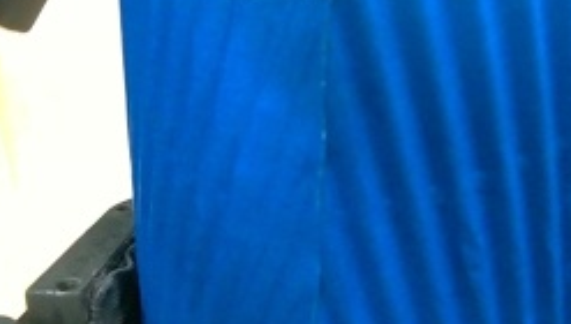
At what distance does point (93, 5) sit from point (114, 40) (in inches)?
2.31

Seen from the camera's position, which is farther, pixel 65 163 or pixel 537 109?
pixel 65 163

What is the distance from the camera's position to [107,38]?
0.40 metres

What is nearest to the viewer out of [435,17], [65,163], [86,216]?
[435,17]

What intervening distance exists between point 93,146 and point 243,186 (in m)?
0.29

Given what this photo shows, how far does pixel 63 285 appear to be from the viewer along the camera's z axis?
6.7cm

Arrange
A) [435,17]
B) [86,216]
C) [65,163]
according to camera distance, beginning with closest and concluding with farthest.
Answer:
[435,17], [86,216], [65,163]

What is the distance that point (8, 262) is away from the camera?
0.25 metres

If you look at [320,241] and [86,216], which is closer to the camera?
[320,241]

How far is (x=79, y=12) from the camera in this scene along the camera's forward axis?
0.42m

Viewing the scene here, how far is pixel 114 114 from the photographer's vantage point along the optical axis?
13.27 inches

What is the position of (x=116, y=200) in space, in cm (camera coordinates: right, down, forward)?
(-9.4, 2.2, 28.4)

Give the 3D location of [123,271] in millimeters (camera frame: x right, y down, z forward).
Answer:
(-23, 16, 73)

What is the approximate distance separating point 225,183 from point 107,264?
31 millimetres

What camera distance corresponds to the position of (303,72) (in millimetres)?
46

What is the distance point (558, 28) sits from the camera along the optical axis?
0.04 metres

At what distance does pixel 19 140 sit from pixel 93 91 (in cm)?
6.0

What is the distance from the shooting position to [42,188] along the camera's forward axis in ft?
0.94

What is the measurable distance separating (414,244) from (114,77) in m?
0.35

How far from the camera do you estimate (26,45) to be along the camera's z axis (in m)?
0.39

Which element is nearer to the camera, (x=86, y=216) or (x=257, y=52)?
(x=257, y=52)

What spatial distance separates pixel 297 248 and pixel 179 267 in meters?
0.02

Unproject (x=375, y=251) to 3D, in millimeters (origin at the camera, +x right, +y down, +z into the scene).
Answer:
(9, 9, 49)
